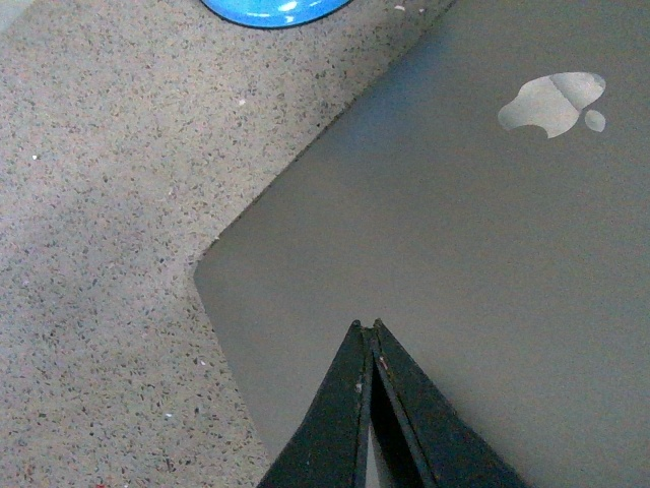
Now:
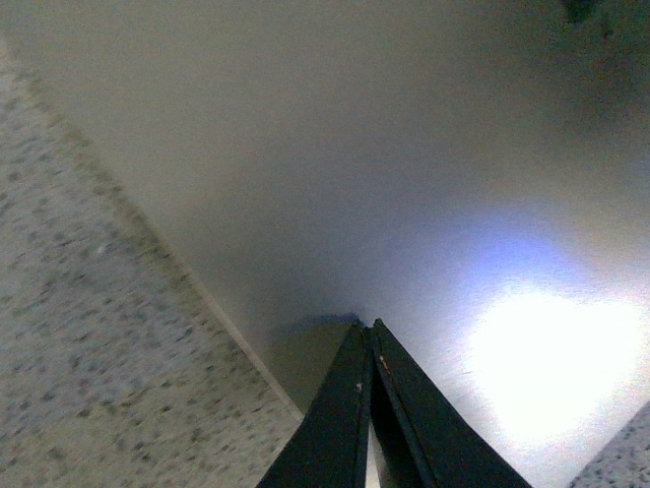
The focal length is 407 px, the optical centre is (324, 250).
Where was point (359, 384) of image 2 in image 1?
on the gripper
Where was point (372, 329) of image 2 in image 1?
on the gripper
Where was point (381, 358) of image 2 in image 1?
on the gripper
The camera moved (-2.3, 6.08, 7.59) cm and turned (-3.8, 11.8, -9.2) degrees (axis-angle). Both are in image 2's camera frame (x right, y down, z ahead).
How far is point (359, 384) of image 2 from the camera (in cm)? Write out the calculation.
In image 1: it moves with the camera, so can't triangulate
Estimated depth ~ 7.5 cm
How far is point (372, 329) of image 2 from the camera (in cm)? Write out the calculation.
In image 1: it moves with the camera, so can't triangulate
Estimated depth ~ 9.0 cm
